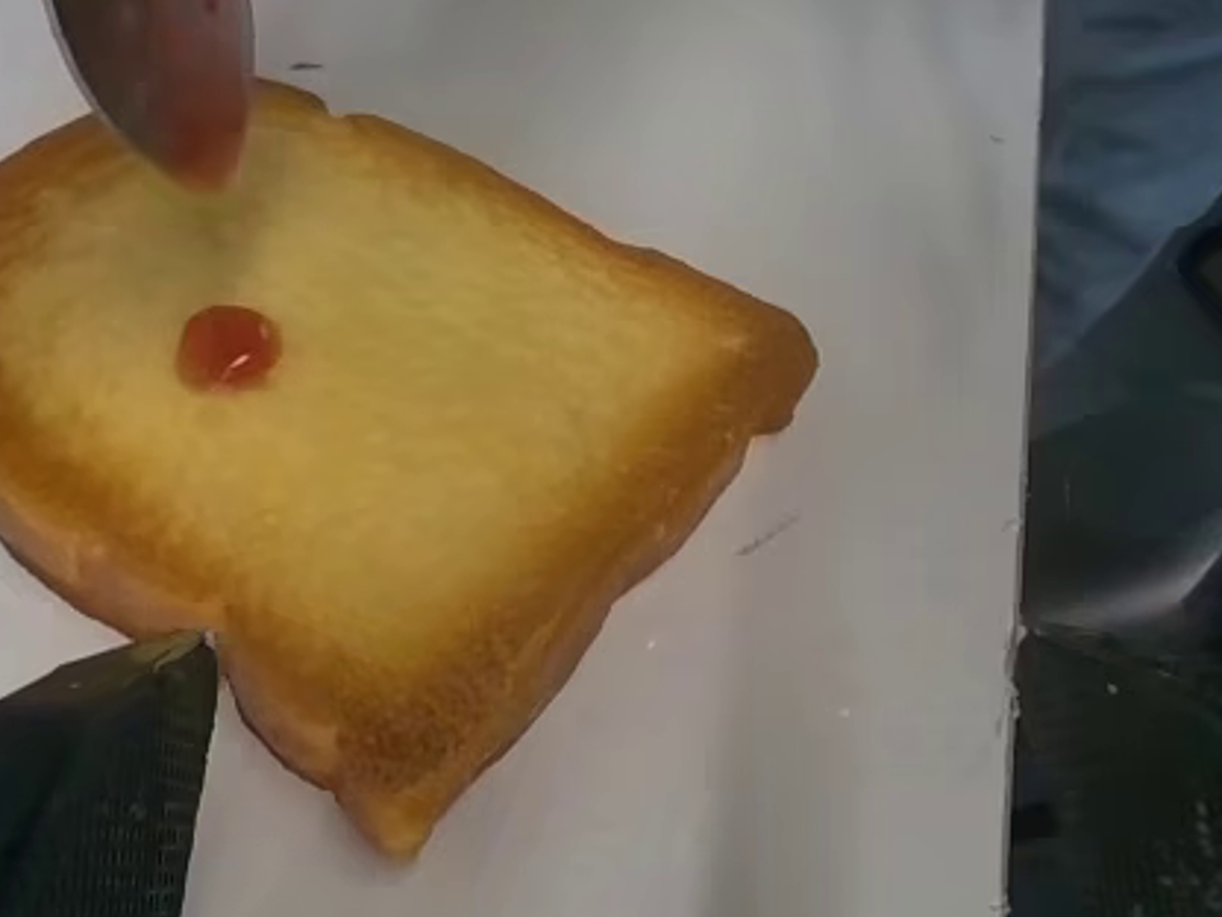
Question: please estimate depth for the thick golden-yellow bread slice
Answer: 18.2 cm

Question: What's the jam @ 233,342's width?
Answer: 1.6 cm

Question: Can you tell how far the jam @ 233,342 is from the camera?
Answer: 18.5 cm

